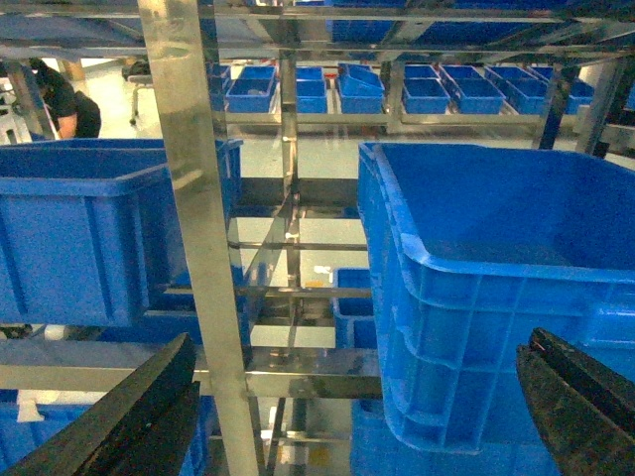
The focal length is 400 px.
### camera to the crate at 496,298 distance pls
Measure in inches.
Maybe 9.6 in.

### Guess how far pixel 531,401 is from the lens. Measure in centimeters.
Roughly 9.9 cm.

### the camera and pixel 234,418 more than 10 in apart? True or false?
true

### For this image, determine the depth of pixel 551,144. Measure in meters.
Estimated at 0.978 m.

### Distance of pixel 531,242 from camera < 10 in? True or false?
false

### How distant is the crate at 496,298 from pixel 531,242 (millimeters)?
488 mm or so.

